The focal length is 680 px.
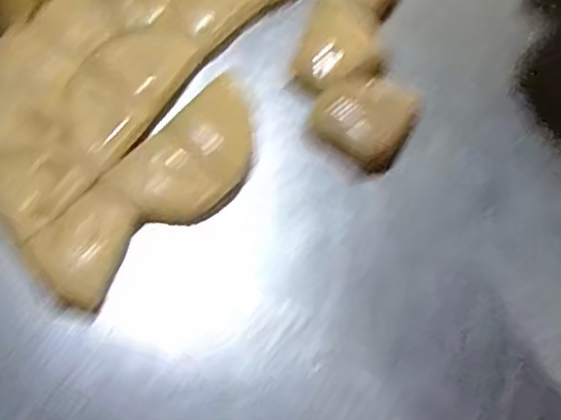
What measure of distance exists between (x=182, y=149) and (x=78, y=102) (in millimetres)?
70

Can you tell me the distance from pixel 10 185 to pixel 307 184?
173 mm

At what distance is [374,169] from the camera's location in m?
0.408

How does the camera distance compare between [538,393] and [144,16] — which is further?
[144,16]

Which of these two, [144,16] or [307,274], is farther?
[144,16]

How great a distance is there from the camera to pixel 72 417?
0.352 metres

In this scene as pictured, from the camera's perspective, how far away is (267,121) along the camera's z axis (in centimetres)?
41.3

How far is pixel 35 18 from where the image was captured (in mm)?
414

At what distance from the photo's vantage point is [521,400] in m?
0.374

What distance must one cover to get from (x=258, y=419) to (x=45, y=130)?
20.3 centimetres

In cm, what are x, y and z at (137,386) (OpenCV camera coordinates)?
(-7.5, 9.2, 35.9)

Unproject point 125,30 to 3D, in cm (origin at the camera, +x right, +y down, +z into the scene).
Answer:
(-10.0, -11.6, 42.2)

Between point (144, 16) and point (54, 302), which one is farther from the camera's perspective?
point (144, 16)

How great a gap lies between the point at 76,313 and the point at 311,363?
128 millimetres

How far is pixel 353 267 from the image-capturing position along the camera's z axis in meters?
0.389

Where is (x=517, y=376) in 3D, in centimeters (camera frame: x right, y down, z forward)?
(12.0, 8.5, 37.9)

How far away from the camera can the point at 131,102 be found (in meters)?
0.406

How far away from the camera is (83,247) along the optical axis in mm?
372

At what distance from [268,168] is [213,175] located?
0.033 meters

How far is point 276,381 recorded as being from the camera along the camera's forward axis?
366 mm

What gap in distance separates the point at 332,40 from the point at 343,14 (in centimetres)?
1.9
